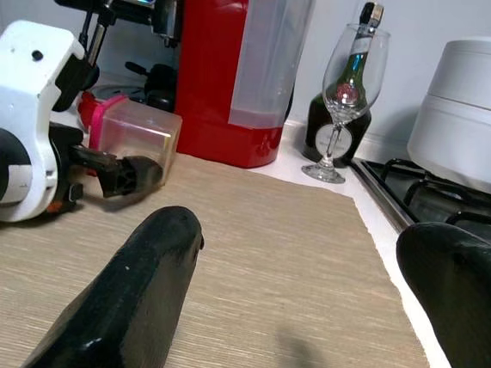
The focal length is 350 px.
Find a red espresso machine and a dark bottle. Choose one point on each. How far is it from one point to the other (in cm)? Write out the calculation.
Red espresso machine: at (242, 45), depth ≈ 39.3 cm
Dark bottle: at (320, 122), depth ≈ 54.8 cm
Difference in the image plane ≈ 12.0 cm
Depth difference = 54.8 − 39.3 = 15.5 cm
Distance = √(difference in the image plane² + depth difference²) = √(12.0² + 15.5²) = 19.6 cm
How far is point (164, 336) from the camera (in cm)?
7.6
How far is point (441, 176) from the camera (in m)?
0.48
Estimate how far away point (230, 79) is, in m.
0.41
